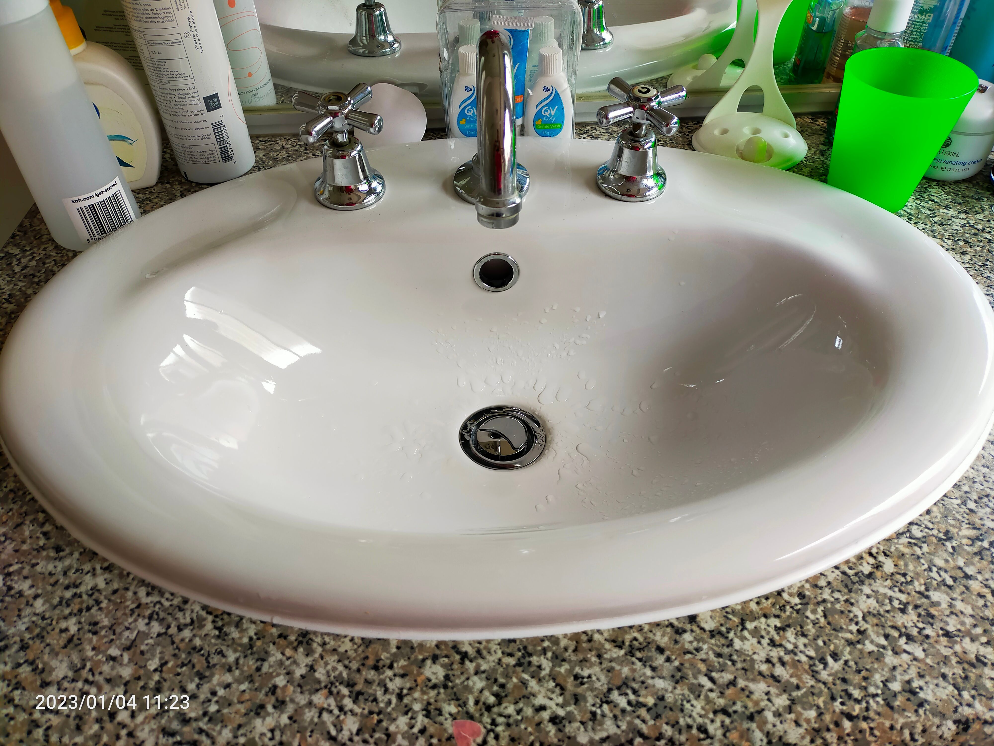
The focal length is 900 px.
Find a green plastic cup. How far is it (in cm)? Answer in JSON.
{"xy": [896, 120], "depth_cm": 67.1}
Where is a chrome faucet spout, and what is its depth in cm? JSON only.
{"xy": [495, 140], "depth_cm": 59.3}
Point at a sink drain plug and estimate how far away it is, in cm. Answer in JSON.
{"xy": [502, 438], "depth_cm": 69.2}
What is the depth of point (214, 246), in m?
0.657
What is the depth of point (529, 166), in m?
0.713
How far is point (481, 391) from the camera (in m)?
0.720
